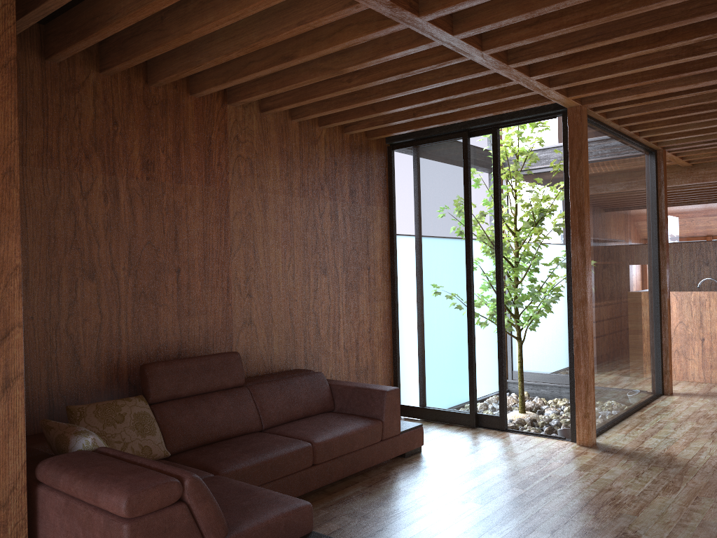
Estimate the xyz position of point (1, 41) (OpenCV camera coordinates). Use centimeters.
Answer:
(-126, -79, 213)

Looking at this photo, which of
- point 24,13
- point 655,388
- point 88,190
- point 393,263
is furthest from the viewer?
point 655,388

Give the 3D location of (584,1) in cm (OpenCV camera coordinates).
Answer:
(89, -112, 255)

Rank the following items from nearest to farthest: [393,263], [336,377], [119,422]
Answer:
1. [119,422]
2. [336,377]
3. [393,263]

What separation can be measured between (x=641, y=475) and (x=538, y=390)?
9.96ft

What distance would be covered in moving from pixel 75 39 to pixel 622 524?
338cm

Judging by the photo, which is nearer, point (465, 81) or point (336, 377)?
point (465, 81)

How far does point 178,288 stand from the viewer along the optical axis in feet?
11.9

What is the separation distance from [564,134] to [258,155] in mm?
2104

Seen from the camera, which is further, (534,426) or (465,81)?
(534,426)

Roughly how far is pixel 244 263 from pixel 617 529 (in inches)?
102

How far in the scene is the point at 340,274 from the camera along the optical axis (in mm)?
4729

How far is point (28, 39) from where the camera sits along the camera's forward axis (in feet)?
9.86

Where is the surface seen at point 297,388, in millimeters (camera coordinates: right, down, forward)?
(-449, 728, 3903)

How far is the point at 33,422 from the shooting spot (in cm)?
298

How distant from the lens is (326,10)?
263 centimetres

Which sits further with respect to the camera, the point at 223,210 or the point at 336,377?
the point at 336,377

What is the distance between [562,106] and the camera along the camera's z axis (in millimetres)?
4253

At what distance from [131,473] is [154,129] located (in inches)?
84.3

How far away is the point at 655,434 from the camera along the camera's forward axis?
4434 mm

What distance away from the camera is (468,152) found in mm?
4750

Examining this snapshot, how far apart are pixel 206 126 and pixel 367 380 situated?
232cm

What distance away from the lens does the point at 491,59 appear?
3218 mm
